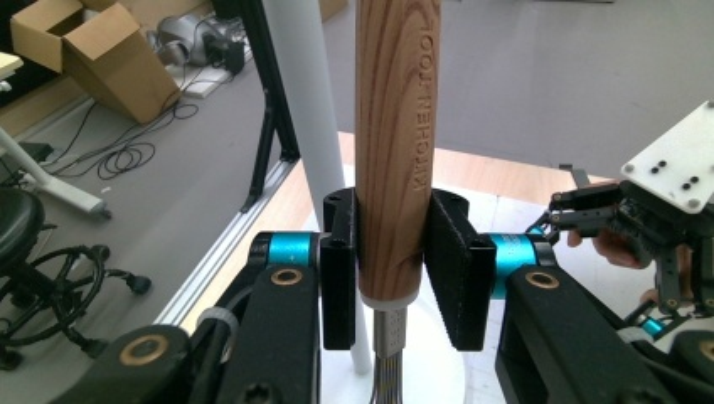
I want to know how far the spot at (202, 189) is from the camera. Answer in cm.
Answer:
Approximately 153 cm.
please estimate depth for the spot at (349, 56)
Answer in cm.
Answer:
Approximately 220 cm.
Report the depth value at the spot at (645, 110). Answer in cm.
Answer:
Approximately 165 cm.
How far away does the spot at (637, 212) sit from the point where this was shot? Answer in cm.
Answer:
Approximately 30 cm.
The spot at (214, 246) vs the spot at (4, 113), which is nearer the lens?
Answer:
The spot at (214, 246).
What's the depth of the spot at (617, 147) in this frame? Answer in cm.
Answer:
Approximately 151 cm.
